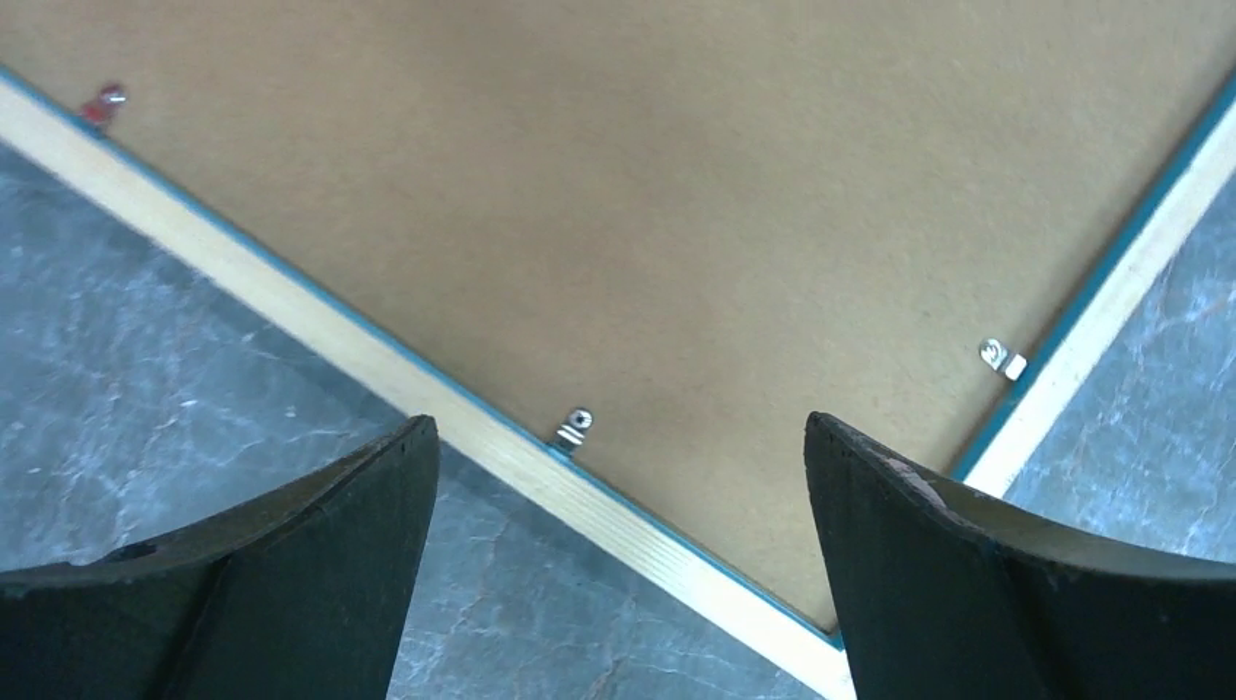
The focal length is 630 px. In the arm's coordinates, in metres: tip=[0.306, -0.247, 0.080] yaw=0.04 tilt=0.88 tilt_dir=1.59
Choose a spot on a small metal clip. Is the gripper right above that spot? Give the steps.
Small metal clip: at (1006, 363)
Where the gripper would land: (617, 406)
Gap right in the image ≈ 0.134 m
Gap up in the image ≈ 0.013 m
Image right, in the arm's axes = (cos(yaw), sin(yaw)) = (cos(0.04), sin(0.04)) = (0.999, 0.040)
Image up, in the arm's axes = (-sin(yaw), cos(yaw)) = (-0.040, 0.999)
Move = gap right × image right + gap up × image up = 0.134 × (0.999, 0.040) + 0.013 × (-0.040, 0.999) = (0.133, 0.018) m
Goal = tip + move = (0.306, -0.247) + (0.133, 0.018) = (0.439, -0.229) m
Length of the move = √(0.133² + 0.018²) = 0.134 m
Lined up (within 0.02 m)? 0.134 ≥ 0.02, so no
